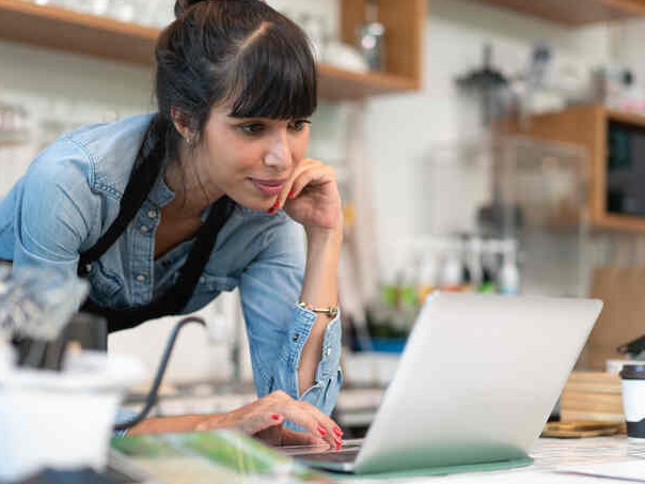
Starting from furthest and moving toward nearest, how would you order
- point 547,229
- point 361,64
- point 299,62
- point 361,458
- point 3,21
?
1. point 547,229
2. point 361,64
3. point 3,21
4. point 299,62
5. point 361,458

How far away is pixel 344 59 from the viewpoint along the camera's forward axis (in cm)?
299

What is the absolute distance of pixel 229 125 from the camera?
1.43m

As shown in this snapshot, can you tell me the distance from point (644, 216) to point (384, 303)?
3.86 feet

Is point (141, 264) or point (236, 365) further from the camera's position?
point (236, 365)

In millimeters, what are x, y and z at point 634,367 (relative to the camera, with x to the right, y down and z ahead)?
(436, 175, 1396)

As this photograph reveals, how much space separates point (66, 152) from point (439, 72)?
8.04 feet

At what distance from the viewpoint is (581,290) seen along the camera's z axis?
3.72 metres

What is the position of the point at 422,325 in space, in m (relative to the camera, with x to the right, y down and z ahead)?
(0.09, 0.07, 0.89)

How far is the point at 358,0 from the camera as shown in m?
3.28

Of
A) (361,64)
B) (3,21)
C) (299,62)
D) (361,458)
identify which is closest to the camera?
(361,458)

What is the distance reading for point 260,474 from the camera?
2.56 ft

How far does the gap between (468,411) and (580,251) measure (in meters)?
2.78

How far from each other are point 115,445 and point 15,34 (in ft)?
6.44

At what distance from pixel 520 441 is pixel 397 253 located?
2.40 meters

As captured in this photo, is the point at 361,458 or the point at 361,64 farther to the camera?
the point at 361,64

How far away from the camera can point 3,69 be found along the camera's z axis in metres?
2.65

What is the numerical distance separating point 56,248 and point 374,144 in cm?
215

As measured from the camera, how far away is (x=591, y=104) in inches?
150

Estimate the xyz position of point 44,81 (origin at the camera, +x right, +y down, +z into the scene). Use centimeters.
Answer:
(-76, -43, 273)

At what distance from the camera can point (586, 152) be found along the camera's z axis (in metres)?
3.63

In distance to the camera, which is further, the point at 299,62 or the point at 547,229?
the point at 547,229

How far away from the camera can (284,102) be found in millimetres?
1370
